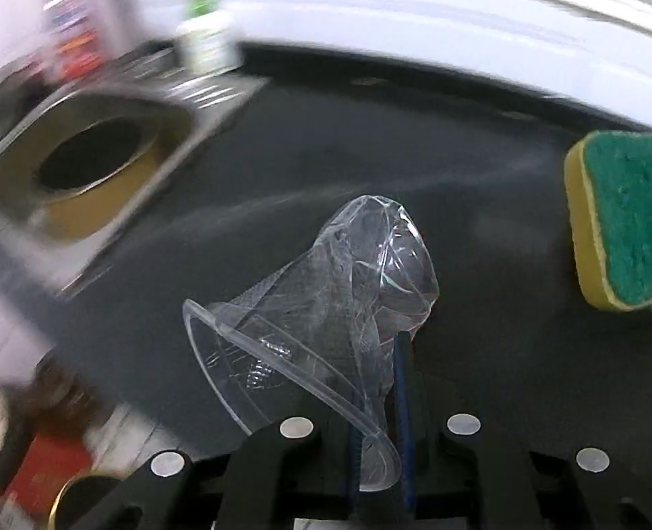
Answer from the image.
How far apart, point to point, are the surface at (512, 41) and the surface at (518, 206)?
[A] 157 millimeters
[B] 110 millimeters
[C] 224 millimeters
[D] 77 millimeters
C
Depth reading at the surface at (357, 120)?
[A] 316 millimeters
[B] 493 millimeters
B
How far off is the surface at (497, 394) from the surface at (440, 439)?
[A] 166 millimeters
[B] 83 millimeters
[C] 117 millimeters
[D] 234 millimeters
D
